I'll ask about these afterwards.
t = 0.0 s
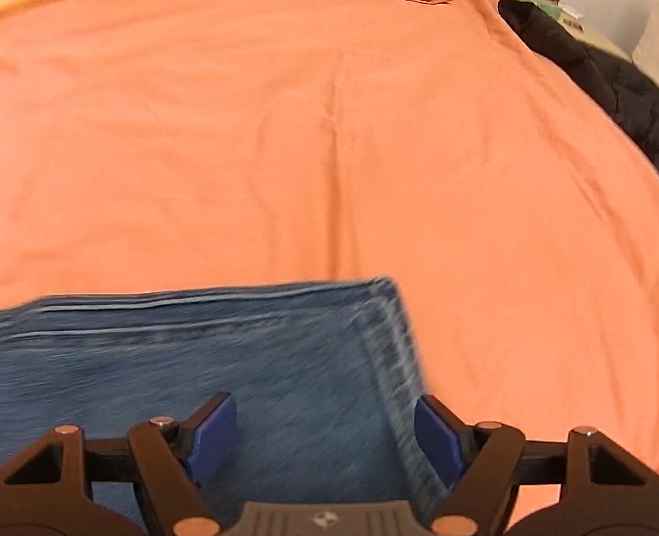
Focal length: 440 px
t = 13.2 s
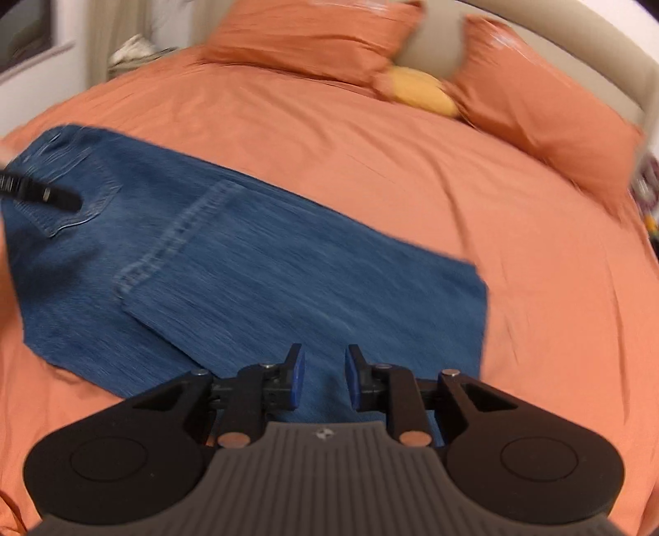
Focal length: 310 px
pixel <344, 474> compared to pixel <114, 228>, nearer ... pixel <344, 474>
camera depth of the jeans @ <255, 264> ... 0.261 metres
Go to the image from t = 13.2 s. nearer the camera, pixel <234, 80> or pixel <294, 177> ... pixel <294, 177>
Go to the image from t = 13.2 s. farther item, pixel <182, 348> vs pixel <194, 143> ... pixel <194, 143>
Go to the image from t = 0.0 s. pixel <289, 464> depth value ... 0.179 metres
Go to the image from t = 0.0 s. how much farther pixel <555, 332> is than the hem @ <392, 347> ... 0.052 metres
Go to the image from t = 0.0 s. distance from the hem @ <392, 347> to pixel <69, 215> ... 0.225 metres
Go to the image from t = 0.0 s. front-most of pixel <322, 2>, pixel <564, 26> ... pixel <322, 2>
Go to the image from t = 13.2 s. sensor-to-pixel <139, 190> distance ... 0.284 metres
